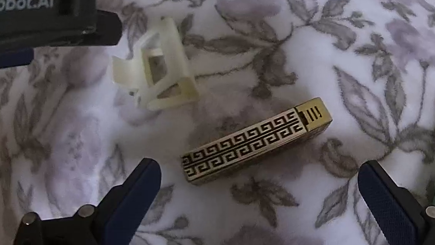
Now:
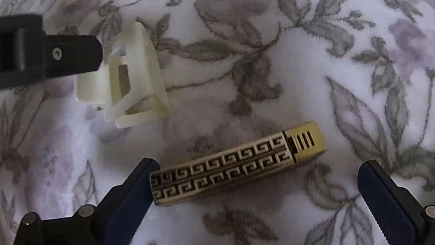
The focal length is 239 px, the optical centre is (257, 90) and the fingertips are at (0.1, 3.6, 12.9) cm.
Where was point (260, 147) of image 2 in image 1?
[277, 121]
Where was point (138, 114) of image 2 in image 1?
[169, 99]
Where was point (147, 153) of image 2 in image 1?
[176, 134]
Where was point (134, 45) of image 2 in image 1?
[166, 34]
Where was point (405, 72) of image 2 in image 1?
[401, 63]
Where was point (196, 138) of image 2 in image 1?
[224, 119]
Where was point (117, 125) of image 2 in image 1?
[150, 108]
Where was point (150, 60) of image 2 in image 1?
[182, 48]
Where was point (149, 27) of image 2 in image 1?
[174, 25]
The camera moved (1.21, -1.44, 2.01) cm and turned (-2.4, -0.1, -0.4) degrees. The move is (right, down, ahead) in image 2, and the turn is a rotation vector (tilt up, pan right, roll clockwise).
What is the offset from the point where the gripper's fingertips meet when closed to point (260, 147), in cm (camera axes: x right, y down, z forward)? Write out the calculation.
Same point in image 1: (277, 121)
Lens distortion: small
With the camera's turn undone = (277, 121) rotated by (2.4, 0.1, 0.4) degrees = (277, 111)
Parallax in y = 111 − 147 = -36 px
Pixels from centre = 111 − 90 = 21 px
Depth = (focal length × move down − pixels from centre × move ahead) / parallax = (239 × (-1.44) − 21 × 2.01) / (-36) = (-344.16 − 42.21) / (-36) = -386.37 / (-36) = 10.7 cm
Right of the camera = (x − centre x) × depth / focal length = (260 − 257) × 10.7 / 239 = 0.1 cm
Down from the camera = (y − centre y) × depth / focal length = (147 − 90) × 10.7 / 239 = 2.6 cm
From the fingertips = (right, down, depth) − fingertips = (0.1, 2.6, 10.7) − (0.1, 3.6, 12.9) = (0.0, -1.0, -2.2) cm
Between the fingers? maybe
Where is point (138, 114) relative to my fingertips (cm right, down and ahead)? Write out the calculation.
Same point in image 1: (169, 99)
Lens distortion: too large to triangulate
Estimated depth ≈ 11.8 cm
Right of the camera ≈ -6.5 cm
Down from the camera ≈ 1.3 cm
From the fingertips = (right, down, depth) − fingertips = (-6.5, 1.3, 11.8) − (0.1, 3.6, 12.9) = (-6.6, -2.3, -1.1) cm
Between the fingers? no
